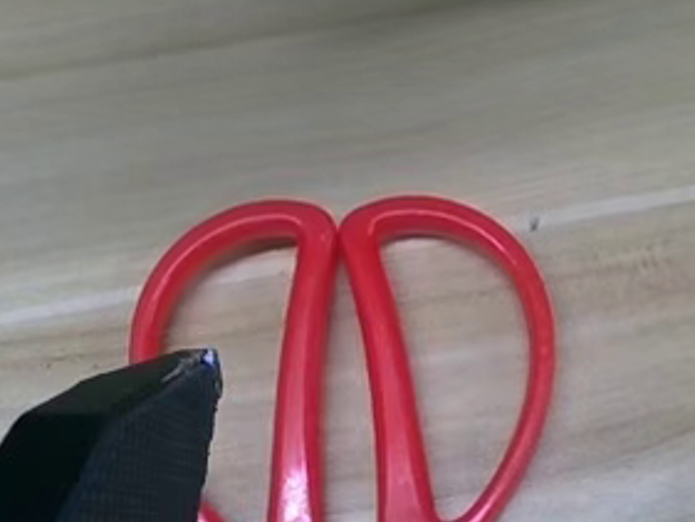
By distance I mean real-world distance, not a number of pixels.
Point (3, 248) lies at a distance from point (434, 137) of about 4.0 inches.
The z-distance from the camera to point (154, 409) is 3.4 inches.
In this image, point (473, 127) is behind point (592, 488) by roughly 1.7 inches.
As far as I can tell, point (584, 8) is 9.8 inches from the camera.
